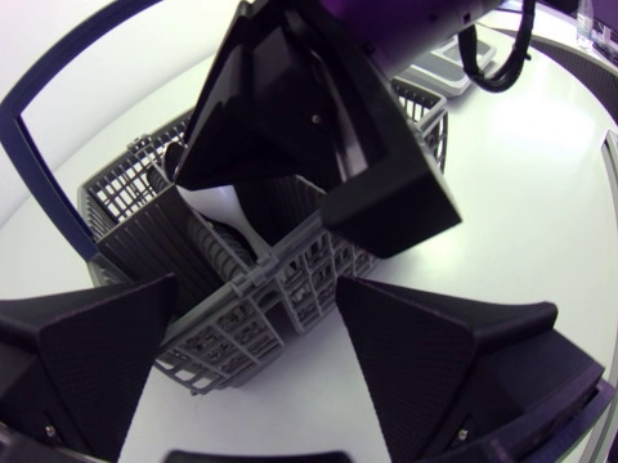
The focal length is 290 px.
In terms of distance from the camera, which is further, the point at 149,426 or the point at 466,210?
the point at 466,210

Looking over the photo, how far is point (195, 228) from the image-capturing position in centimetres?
15.7

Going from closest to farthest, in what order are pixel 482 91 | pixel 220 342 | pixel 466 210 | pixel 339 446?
1. pixel 220 342
2. pixel 339 446
3. pixel 466 210
4. pixel 482 91

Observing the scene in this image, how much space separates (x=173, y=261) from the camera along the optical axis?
0.555 ft

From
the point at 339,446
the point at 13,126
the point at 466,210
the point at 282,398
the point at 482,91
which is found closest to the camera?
the point at 13,126

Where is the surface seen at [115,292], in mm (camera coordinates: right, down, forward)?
(-49, 17, 63)

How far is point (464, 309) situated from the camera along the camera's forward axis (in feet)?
0.187

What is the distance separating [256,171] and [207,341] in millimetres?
81

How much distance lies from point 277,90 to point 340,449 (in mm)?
201

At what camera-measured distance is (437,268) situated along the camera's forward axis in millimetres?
222

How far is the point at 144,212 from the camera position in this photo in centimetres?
14.4

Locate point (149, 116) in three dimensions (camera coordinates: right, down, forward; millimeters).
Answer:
(-295, -218, 461)

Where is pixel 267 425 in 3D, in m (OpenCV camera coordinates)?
(-0.022, 0.133, 0.167)

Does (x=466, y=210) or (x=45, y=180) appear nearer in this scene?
(x=45, y=180)

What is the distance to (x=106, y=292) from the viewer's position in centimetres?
6.1

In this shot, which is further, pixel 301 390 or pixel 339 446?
pixel 301 390

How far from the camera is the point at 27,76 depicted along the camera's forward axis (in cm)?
5.5

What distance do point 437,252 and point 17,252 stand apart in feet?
1.887

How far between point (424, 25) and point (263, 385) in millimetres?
216

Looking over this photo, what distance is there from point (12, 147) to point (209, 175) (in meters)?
0.086

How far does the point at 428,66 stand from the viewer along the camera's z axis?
0.400 metres

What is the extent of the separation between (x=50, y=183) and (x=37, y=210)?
1.495ft

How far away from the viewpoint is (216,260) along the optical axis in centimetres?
14.3
